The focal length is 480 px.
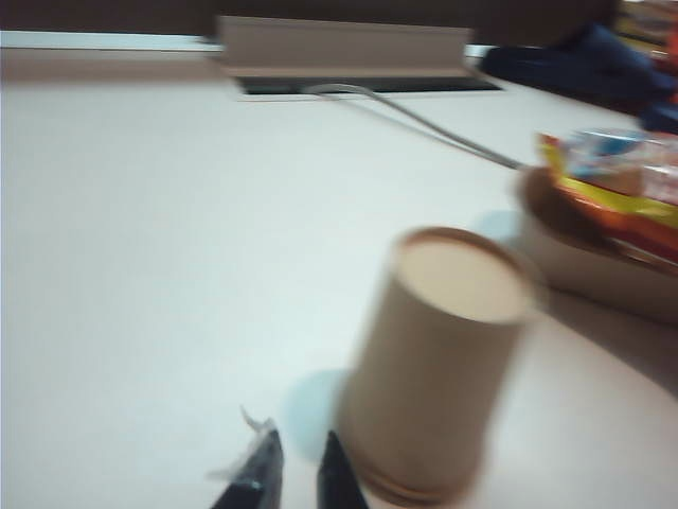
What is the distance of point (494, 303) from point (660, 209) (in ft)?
0.517

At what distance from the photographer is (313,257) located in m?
0.324

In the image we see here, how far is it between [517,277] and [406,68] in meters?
0.580

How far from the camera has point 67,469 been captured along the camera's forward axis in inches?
7.64

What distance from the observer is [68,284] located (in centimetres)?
27.1

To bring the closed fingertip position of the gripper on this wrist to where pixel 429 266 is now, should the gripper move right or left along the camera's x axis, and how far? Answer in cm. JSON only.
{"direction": "right", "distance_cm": 3.9}

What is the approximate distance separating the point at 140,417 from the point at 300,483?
78mm

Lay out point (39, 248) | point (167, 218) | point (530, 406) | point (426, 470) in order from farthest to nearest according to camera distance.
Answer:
point (167, 218) > point (39, 248) > point (530, 406) > point (426, 470)

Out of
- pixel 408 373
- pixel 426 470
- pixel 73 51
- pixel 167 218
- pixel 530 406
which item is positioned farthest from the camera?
pixel 73 51

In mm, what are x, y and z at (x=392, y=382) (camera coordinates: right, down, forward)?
(17, 47, 180)

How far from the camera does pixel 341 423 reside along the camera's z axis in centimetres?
22.4

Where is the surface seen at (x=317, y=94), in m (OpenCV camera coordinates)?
(-0.036, -0.186, 0.557)

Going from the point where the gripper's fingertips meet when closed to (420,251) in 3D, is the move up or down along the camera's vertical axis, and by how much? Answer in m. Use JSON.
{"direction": "up", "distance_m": 0.039}

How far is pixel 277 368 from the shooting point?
24.8cm

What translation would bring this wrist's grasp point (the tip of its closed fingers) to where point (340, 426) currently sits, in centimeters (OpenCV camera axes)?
(0.6, 4.2, 13.1)

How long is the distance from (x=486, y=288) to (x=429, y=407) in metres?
0.048

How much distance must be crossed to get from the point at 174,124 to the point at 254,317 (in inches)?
9.98

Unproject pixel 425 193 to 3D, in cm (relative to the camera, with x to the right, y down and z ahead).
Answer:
(6.7, -5.4, 41.6)

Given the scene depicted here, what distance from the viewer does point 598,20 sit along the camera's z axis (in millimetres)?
853

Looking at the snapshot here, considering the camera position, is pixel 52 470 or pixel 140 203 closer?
pixel 52 470

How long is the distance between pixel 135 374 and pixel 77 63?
1.428ft

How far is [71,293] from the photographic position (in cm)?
26.6

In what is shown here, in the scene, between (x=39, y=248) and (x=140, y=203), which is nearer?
(x=39, y=248)

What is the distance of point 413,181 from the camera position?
42.9 centimetres

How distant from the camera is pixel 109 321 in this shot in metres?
0.255

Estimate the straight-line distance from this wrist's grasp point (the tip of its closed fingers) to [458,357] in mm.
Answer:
82

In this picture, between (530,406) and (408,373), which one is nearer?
(408,373)
